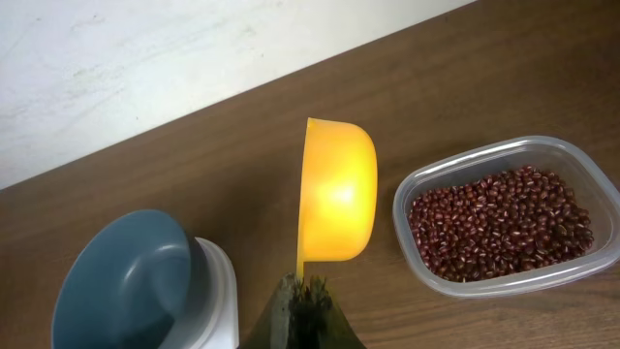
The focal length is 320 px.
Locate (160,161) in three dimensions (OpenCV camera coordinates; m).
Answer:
(-0.254, -0.022, 0.542)

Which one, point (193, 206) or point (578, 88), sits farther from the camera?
point (193, 206)

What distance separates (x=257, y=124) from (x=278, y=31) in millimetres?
144

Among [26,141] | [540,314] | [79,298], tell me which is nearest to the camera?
[540,314]

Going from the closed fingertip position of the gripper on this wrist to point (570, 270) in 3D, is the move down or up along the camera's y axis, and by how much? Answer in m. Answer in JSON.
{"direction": "down", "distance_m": 0.033}

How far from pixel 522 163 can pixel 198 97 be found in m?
0.49

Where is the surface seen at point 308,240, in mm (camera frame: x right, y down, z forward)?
(0, 20, 96)

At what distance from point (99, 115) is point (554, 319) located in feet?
2.25

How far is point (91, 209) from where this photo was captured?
21.30 inches

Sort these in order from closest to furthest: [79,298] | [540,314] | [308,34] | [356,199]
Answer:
[356,199] → [540,314] → [79,298] → [308,34]

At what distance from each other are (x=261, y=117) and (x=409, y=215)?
302 millimetres

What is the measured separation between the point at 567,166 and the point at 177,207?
469 millimetres

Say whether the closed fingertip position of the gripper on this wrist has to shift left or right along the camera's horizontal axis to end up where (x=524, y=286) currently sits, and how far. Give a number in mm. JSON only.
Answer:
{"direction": "right", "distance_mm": 159}

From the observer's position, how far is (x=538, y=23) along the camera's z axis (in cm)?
41.8

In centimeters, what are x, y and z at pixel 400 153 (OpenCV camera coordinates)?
(11.7, -2.6, 39.4)

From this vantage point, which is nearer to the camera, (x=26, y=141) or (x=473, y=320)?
(x=473, y=320)

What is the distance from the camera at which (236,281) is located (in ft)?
1.26

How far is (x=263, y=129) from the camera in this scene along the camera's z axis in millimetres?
494

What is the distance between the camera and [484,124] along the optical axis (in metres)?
0.37

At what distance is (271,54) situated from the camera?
0.50 metres

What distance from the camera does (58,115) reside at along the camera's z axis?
54.1 cm

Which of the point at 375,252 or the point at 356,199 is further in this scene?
the point at 375,252

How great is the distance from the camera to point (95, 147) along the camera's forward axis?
0.62 m

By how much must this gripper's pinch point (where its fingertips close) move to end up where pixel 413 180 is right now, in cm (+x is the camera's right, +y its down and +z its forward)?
(9.8, -2.9, 19.5)

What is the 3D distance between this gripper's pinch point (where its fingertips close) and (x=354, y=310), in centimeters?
25.6

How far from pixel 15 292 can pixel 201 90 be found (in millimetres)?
444

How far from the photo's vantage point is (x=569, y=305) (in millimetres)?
267
